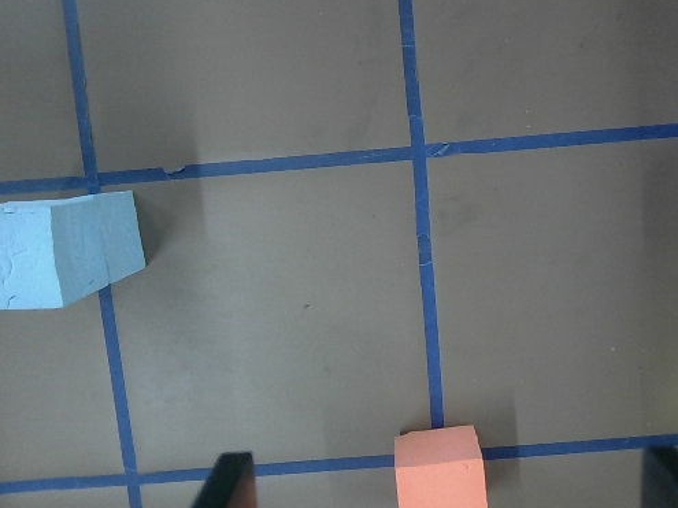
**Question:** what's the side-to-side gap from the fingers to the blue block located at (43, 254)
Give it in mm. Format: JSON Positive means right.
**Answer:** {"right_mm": -215}

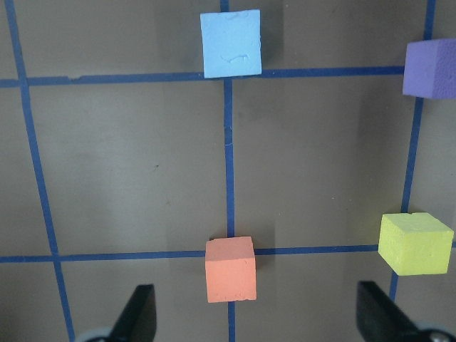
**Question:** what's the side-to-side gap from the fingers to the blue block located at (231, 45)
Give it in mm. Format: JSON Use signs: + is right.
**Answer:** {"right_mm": -10}

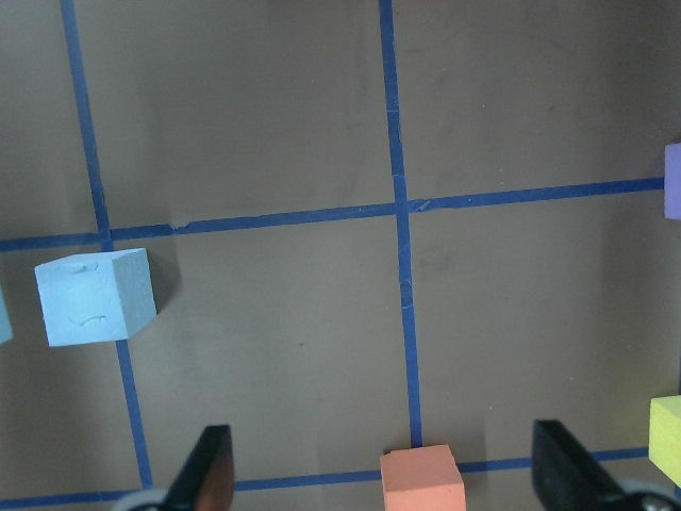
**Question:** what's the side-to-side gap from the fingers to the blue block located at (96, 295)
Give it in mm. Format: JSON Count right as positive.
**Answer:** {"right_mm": -187}

